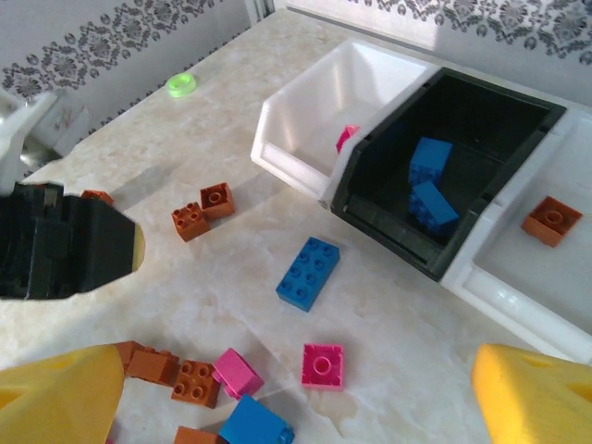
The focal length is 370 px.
- What's farther from the viewpoint: the spot at pixel (254, 34) or the spot at pixel (27, 404)?
- the spot at pixel (254, 34)
- What is the distance between the camera and the spot at pixel (29, 130)? Measure in millimeters.
- 205 millimeters
- Now determine: the spot at pixel (265, 322) or the spot at pixel (253, 116), which is farther from the camera?
- the spot at pixel (253, 116)
- In this image, which is closer: the spot at pixel (152, 409) or the spot at pixel (144, 285)?
- the spot at pixel (152, 409)
